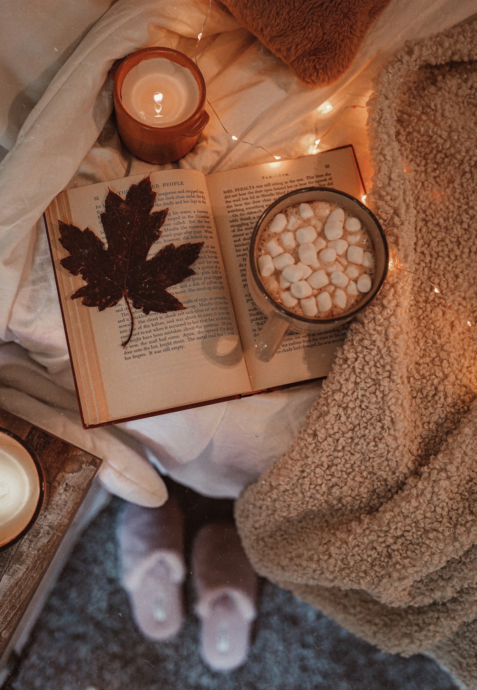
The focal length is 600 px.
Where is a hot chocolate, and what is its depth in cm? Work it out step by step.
Location: (316, 260)
Edges: (271, 219), (359, 300)
Span in the image = √((359 − 271)² + (300 − 219)²) = 120 px
True span ≈ 9.4 cm
Distance = focal length × true span / span in the image = 600 × 9.4 / 120 = 47.0 cm
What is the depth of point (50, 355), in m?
0.561
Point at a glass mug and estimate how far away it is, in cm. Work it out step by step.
Location: (279, 310)
Edges: (258, 358), (355, 198)
Span in the image = √((355 − 258)² + (358 − 198)²) = 187 px
True span ≈ 14.4 cm
Distance = focal length × true span / span in the image = 600 × 14.4 / 187 = 46.2 cm
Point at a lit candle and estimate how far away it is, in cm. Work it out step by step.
Location: (158, 103)
Edges: (150, 47), (168, 162)
Span in the image = √((168 − 150)² + (162 − 47)²) = 116 px
True span ≈ 9.4 cm
Distance = focal length × true span / span in the image = 600 × 9.4 / 116 = 48.6 cm
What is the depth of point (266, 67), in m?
0.540
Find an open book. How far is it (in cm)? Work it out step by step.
Location: (208, 295)
Edges: (83, 425), (346, 146)
Span in the image = √((346 − 83)² + (425 − 146)²) = 383 px
True span ≈ 32.0 cm
Distance = focal length × true span / span in the image = 600 × 32.0 / 383 = 50.1 cm
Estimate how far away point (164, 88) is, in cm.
48.9
